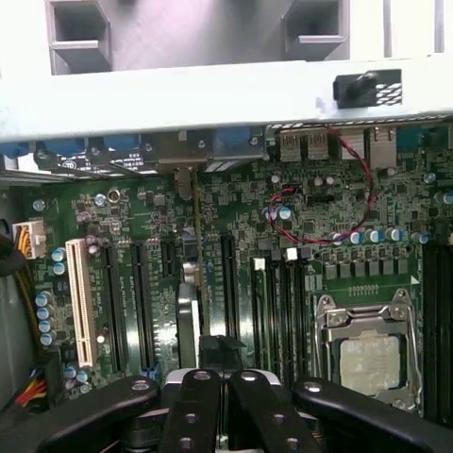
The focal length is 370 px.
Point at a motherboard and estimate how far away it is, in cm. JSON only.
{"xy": [328, 307], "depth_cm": 26.4}
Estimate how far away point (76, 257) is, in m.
0.242
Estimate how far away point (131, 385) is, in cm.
10.0
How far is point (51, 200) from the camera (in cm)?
25.1
